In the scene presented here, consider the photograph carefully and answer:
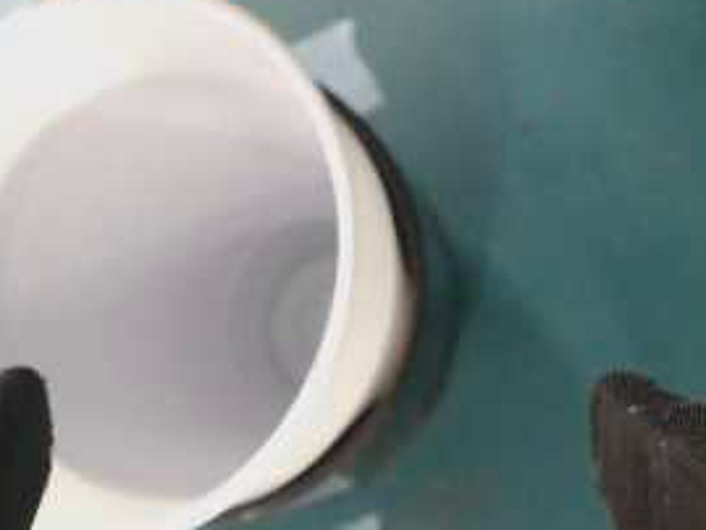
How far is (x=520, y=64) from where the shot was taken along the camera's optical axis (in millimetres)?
315

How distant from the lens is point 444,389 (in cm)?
31.1

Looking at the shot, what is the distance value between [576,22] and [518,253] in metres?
0.043

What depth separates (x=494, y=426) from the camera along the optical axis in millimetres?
309

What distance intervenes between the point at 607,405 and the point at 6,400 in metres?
0.053

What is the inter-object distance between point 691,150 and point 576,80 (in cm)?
2.5

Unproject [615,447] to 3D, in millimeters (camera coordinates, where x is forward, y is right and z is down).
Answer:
(148, 23, 16)

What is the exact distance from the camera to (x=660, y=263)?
12.11 inches

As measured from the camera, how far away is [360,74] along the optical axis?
0.319 metres

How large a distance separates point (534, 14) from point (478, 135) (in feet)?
0.079

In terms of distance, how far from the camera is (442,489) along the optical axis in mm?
309

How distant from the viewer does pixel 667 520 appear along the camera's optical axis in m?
0.132

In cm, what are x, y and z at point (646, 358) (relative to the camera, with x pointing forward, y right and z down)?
(30.6, 5.3, 1.7)

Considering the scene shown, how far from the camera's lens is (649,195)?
309 mm

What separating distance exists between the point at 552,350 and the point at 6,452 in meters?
0.181

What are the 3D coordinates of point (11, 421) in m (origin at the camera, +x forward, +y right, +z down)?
(0.141, -0.028, 0.013)

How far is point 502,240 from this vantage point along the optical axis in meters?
0.312
